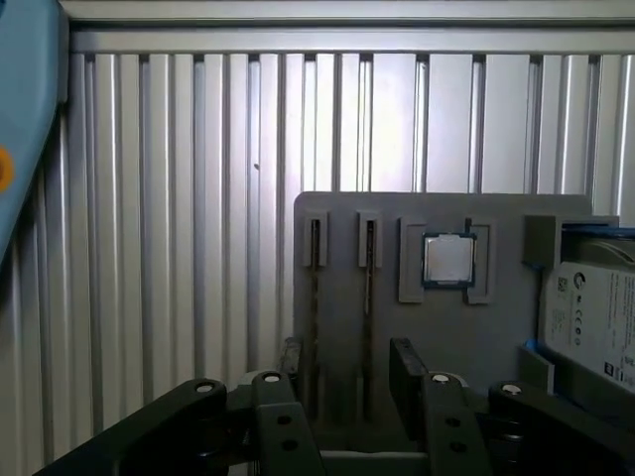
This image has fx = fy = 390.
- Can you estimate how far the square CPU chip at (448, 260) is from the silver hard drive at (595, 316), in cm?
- Straight line: 8.6 cm.
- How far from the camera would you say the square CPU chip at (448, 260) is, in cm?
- About 26.2 cm from the camera.
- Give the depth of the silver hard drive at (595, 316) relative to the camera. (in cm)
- The camera is 21.4 cm from the silver hard drive at (595, 316).
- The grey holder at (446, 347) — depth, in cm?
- The depth is 27.7 cm.
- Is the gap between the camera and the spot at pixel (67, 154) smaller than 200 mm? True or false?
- false
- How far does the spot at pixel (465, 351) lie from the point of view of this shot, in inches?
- 10.9 in.
